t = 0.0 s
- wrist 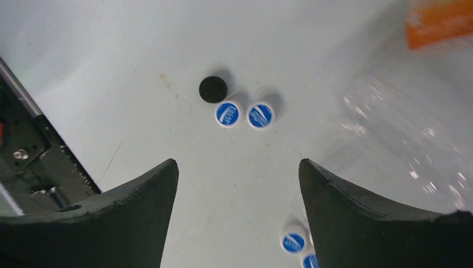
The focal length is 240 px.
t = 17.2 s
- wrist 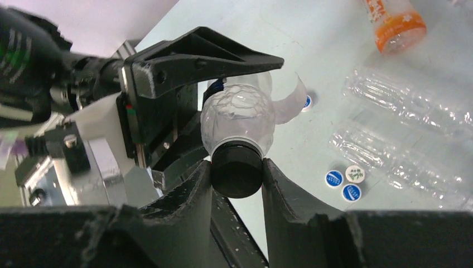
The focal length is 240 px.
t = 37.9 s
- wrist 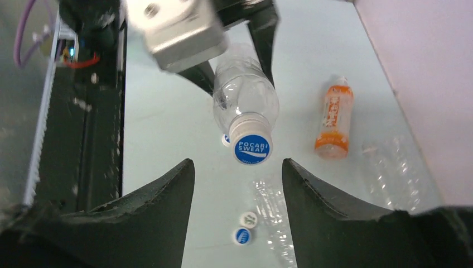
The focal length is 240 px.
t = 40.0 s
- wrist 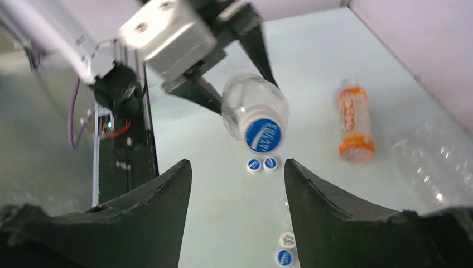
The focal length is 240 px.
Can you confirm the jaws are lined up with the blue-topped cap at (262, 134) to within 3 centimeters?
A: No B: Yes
B
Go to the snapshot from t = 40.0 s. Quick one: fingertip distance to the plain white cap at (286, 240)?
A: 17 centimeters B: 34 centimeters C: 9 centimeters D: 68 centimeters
B
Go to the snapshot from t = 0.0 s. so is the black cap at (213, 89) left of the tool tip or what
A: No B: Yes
B
